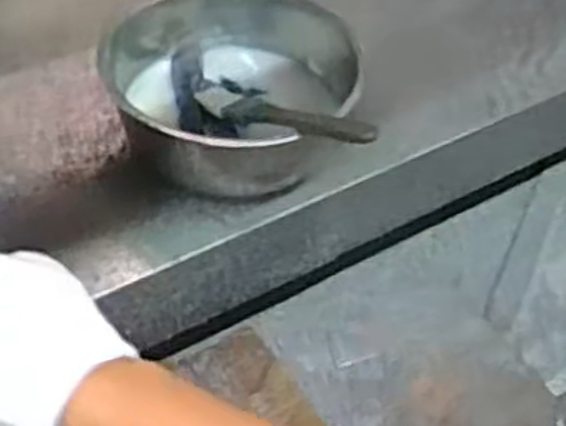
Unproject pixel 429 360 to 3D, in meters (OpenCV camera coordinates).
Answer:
(0.104, 0.106, 0.651)

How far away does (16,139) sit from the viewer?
716 mm

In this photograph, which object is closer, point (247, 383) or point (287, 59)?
point (247, 383)

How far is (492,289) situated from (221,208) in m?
0.28

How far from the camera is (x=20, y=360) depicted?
0.41 metres

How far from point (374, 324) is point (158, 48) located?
0.29 m

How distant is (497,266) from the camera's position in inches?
32.63

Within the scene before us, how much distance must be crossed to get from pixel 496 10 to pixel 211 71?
0.31 metres

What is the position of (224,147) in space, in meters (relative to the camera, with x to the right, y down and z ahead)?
(-0.041, -0.045, 0.647)

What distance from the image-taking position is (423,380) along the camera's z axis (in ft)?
2.09

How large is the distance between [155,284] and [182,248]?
32 mm

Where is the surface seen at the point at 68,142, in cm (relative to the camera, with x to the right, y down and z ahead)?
(-16.7, -5.4, 71.6)

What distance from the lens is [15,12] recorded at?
40.82 inches

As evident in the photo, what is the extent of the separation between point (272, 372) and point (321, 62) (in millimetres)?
241

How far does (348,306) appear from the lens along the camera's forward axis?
27.28 inches

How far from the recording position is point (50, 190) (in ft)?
2.24

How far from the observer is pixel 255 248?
2.267 ft

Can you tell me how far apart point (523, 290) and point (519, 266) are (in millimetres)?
28

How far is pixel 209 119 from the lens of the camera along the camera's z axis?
2.270 ft

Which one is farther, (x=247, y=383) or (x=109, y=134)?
(x=109, y=134)
